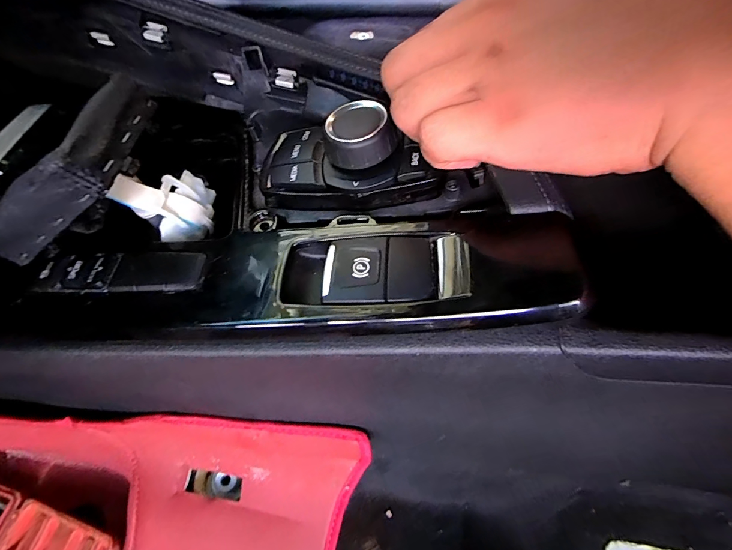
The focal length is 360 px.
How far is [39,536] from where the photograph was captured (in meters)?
0.353

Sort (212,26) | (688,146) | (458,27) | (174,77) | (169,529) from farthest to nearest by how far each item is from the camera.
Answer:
1. (169,529)
2. (174,77)
3. (212,26)
4. (458,27)
5. (688,146)

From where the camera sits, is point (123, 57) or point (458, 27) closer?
point (458, 27)

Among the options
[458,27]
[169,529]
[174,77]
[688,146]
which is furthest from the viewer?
[169,529]

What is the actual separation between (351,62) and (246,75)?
0.078 meters

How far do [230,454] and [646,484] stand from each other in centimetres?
35.3

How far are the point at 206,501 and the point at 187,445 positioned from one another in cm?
5.1

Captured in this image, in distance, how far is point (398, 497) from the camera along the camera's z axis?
354 mm

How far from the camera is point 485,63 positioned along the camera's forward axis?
140mm

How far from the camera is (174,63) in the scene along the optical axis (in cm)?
25.7

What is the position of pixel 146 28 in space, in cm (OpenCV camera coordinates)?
(-15.1, -16.9, 24.6)

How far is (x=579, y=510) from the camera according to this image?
1.029 ft

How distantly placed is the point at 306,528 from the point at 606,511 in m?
0.258

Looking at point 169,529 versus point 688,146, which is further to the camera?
point 169,529

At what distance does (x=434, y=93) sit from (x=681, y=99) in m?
0.084

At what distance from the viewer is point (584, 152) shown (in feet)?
0.441

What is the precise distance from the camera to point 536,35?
129 mm

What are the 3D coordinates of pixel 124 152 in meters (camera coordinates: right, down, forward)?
(-0.116, -0.059, 0.172)

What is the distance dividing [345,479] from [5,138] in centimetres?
30.3

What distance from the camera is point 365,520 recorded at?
35.1 cm

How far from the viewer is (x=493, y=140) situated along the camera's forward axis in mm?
142

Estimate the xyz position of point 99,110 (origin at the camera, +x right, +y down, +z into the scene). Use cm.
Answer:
(-12.4, -7.6, 16.6)

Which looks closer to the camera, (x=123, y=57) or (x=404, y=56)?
(x=404, y=56)
